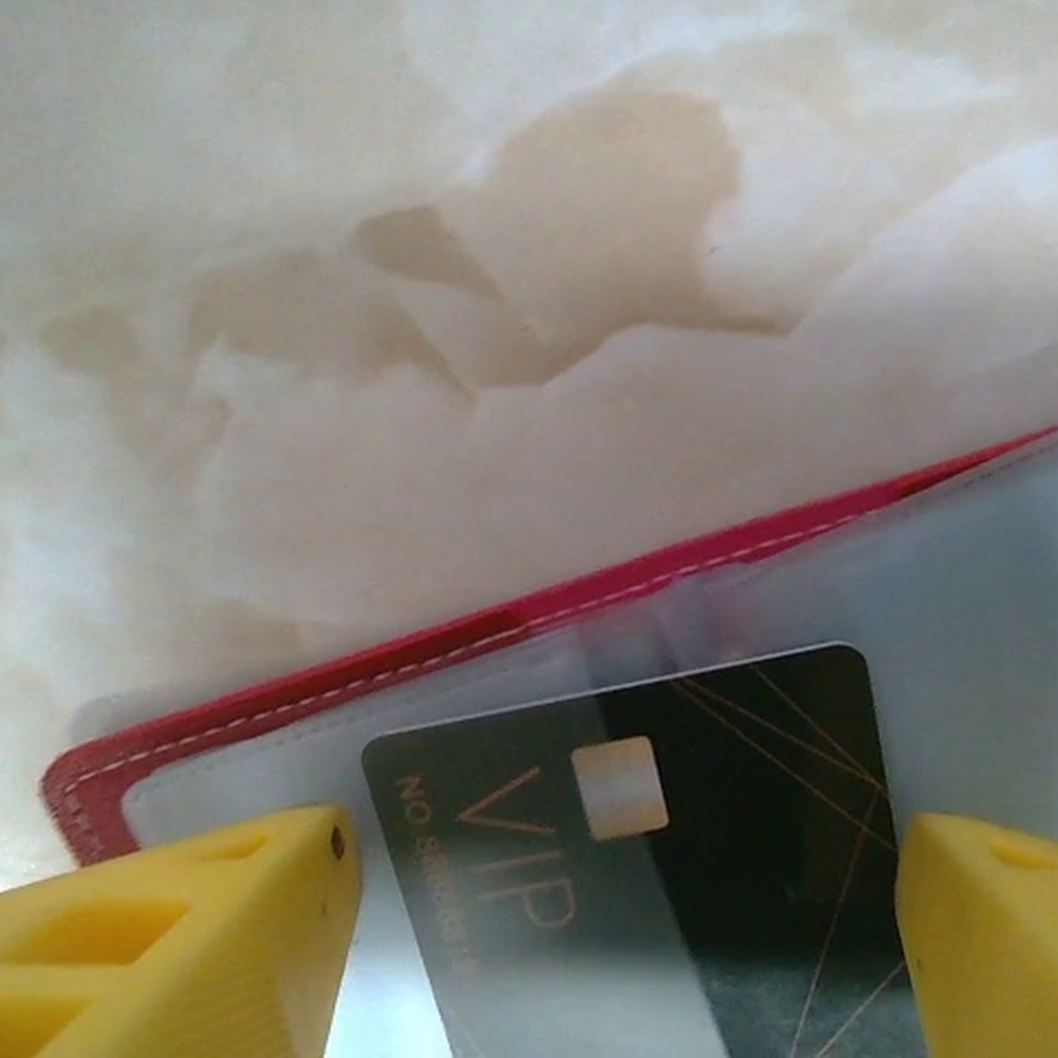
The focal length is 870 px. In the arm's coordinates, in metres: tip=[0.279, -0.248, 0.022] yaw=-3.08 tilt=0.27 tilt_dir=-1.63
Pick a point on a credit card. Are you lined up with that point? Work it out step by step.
Credit card: at (660, 849)
Going straight down, the gripper lands at: (627, 844)
Gap right in the picture: about 0.004 m
Gap up in the picture: about 0.000 m
Picture right, in the arm's axes = (cos(yaw), sin(yaw)) = (cos(-3.08), sin(-3.08)) = (-0.998, -0.062)
Picture up, in the arm's axes = (-sin(yaw), cos(yaw)) = (0.062, -0.998)
Move = gap right * picture right + gap up * picture up = 0.004 * (-0.998, -0.062) + 0.000 * (0.062, -0.998) = (-0.004, 0.000) m
Goal = tip + move = (0.279, -0.248) + (-0.004, 0.000) = (0.275, -0.248) m
Distance to move = sqrt((-0.004)^2 + 0.000^2) = 0.004 m
Lined up (within 0.02 m)? 0.004 < 0.02, so yes
